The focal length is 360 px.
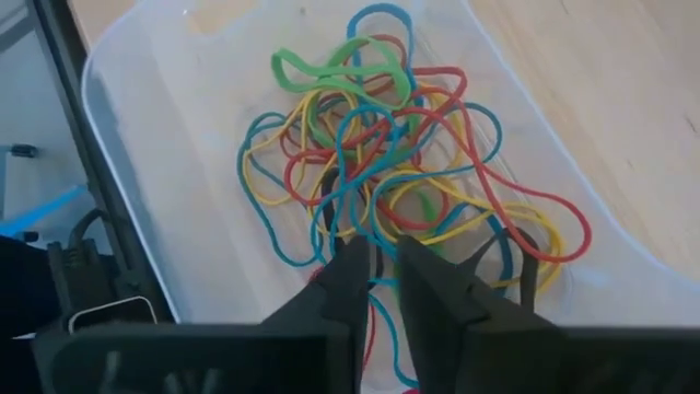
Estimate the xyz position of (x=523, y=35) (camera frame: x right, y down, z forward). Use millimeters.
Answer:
(83, -77, 168)

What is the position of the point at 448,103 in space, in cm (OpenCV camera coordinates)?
(4.3, -4.0, 15.2)

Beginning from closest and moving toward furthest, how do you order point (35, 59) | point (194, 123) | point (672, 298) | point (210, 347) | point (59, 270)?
point (210, 347) → point (672, 298) → point (59, 270) → point (194, 123) → point (35, 59)

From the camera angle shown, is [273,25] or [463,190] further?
[273,25]

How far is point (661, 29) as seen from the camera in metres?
0.155

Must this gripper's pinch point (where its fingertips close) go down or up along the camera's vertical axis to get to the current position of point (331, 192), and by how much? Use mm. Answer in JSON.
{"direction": "up", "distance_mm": 20}

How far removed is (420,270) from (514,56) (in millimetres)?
138

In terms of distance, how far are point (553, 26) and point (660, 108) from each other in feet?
0.191

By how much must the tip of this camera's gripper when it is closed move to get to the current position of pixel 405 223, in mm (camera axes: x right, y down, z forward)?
(14, -7, 46)

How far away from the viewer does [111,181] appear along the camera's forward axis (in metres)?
0.222

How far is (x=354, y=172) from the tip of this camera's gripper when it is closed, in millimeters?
57

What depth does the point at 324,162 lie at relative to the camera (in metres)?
0.170

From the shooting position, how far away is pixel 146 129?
0.720 ft

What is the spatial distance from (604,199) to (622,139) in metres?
0.028

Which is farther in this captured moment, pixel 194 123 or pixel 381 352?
pixel 194 123

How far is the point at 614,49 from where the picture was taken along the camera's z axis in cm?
15.9

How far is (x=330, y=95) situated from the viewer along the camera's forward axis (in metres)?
0.167

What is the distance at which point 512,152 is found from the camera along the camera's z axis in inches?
6.58

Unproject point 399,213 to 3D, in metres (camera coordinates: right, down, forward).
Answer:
(0.023, 0.008, 0.162)

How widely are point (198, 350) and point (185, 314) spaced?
7.79 inches

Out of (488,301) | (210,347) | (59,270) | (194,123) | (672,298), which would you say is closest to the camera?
(210,347)

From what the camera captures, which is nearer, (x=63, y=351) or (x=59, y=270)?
(x=63, y=351)

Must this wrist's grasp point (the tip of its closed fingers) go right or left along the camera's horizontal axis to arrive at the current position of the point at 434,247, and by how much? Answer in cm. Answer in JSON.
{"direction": "right", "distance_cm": 2.7}

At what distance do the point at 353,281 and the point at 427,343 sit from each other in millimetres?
22

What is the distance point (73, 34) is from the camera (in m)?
0.236

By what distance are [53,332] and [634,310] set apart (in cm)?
25.8

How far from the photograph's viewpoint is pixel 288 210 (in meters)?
0.192
